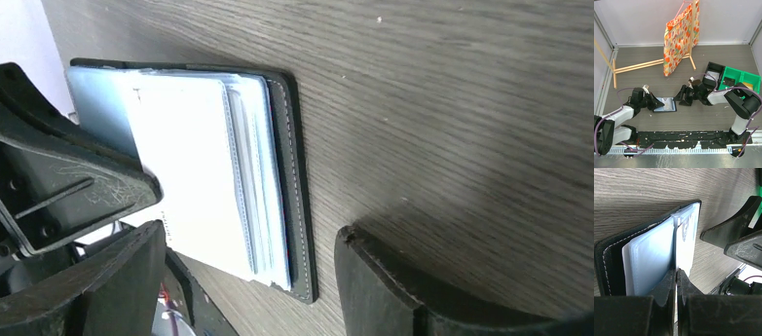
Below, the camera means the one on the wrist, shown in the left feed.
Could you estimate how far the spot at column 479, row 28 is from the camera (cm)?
I'd say 8.7 cm.
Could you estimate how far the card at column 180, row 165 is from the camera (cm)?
I'd say 18.9 cm.
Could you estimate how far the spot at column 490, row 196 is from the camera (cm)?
I'd say 9.9 cm.
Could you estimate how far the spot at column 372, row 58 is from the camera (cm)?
I'd say 11.1 cm.
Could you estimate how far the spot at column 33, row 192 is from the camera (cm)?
I'd say 21.0 cm.
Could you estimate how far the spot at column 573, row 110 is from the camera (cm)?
I'd say 8.0 cm.
